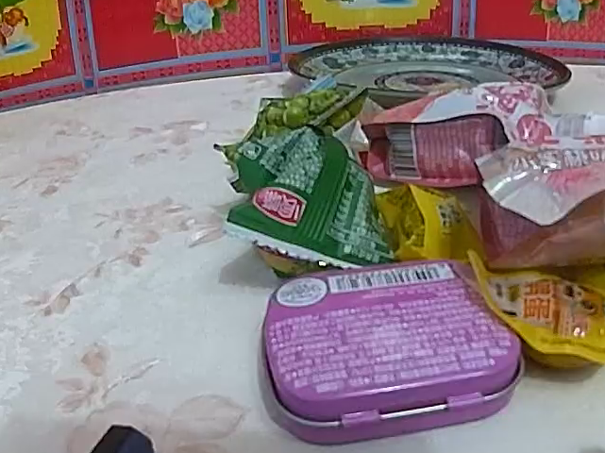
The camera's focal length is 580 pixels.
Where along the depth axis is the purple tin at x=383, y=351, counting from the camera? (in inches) about 4.9 inches
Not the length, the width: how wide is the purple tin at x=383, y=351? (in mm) about 55 millimetres
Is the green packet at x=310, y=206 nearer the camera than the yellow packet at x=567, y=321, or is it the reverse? the yellow packet
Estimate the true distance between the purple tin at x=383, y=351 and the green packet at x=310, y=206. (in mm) about 54 millimetres
